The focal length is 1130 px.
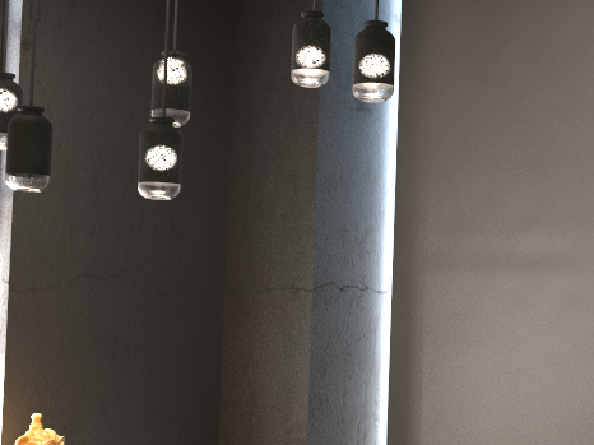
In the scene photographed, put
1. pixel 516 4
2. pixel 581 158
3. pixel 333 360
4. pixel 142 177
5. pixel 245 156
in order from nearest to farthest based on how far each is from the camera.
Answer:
pixel 142 177 → pixel 581 158 → pixel 516 4 → pixel 333 360 → pixel 245 156

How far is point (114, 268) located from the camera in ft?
16.6

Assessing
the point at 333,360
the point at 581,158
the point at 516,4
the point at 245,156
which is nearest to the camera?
the point at 581,158

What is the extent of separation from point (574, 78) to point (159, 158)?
193 centimetres

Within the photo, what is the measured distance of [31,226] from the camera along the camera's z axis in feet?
15.8

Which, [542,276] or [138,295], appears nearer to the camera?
[542,276]

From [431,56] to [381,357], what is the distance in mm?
1363

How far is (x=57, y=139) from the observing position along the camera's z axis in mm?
4911

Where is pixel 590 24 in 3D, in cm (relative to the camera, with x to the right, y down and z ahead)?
(111, -75, 433)

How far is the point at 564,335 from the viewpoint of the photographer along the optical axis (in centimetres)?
433

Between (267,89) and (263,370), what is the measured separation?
1298 millimetres

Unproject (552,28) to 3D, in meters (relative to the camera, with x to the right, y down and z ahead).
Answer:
(1.00, -0.76, 4.48)

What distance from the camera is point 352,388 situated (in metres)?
5.01

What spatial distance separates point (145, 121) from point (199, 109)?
0.30 metres

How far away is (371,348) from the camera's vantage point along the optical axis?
5.08m

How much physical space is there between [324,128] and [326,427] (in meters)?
1.31

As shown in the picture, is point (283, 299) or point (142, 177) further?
point (283, 299)

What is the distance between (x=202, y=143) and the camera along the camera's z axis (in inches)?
211

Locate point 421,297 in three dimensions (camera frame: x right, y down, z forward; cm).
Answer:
(54, 33, 496)

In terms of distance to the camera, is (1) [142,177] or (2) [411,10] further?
(2) [411,10]

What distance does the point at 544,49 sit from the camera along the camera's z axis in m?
4.50

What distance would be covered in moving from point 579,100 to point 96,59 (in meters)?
2.11

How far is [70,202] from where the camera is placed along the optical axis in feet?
16.2
